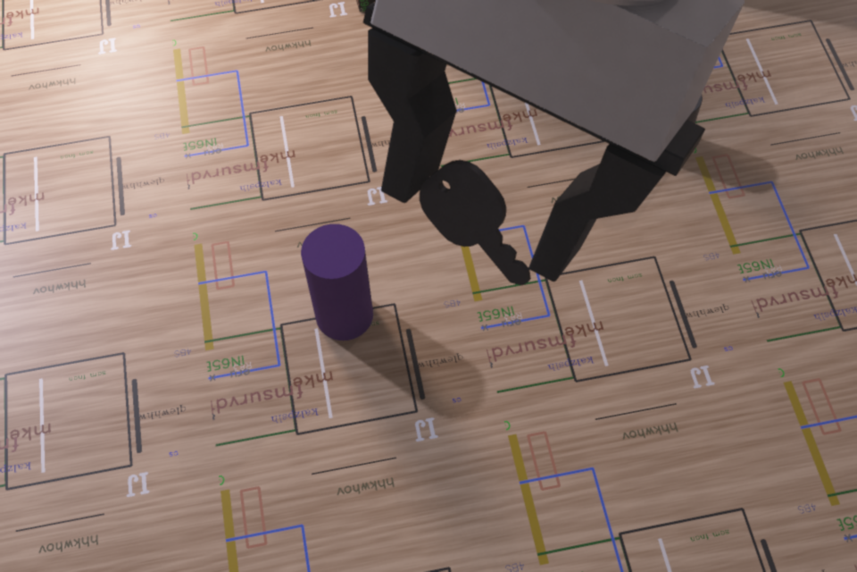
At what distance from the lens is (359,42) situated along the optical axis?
813 millimetres

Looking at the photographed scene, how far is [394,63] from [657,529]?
1.312 ft

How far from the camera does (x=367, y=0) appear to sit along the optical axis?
818 mm

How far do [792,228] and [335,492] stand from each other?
0.346m

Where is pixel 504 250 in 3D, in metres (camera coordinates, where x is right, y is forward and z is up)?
(0.024, 0.345, 0.011)

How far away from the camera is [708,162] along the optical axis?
75.4cm

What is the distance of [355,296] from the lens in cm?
64.9

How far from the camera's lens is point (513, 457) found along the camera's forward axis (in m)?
0.651

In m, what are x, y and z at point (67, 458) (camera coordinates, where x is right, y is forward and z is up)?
(-0.216, 0.656, -0.103)

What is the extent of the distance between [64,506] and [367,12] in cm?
43.4

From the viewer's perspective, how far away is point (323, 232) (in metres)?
0.638

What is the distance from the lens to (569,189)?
1.054ft

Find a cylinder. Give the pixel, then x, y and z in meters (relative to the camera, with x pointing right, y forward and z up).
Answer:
(338, 281), at (-0.051, 0.626, 0.003)

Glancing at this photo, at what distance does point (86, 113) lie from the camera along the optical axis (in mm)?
784

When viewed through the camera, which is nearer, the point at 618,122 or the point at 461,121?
the point at 618,122

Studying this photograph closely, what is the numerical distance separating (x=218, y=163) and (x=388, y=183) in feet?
1.461

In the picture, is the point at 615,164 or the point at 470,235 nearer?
the point at 615,164

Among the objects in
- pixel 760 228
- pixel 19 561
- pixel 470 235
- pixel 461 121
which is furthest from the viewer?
pixel 461 121
